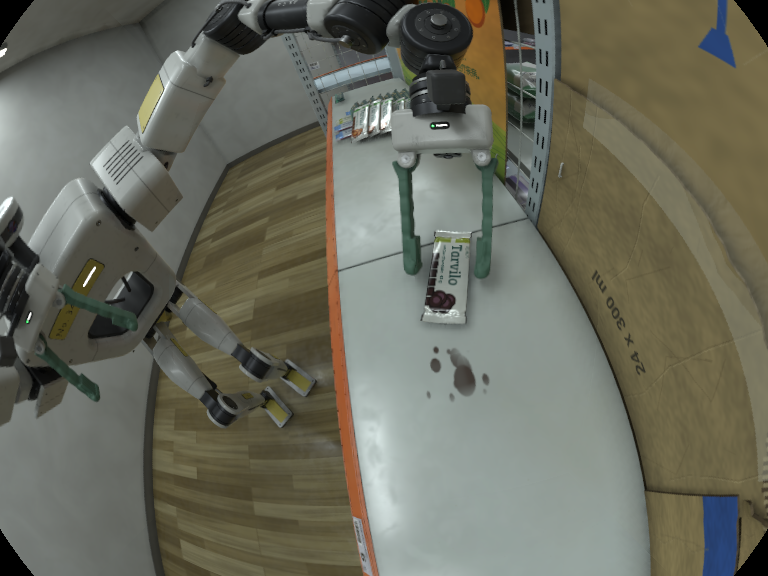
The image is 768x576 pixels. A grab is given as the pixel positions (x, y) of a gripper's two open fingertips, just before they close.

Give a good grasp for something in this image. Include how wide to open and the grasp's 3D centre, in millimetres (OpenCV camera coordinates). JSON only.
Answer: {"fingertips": [[421, 272], [478, 275]], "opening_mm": 67, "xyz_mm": [77, -17, 314]}

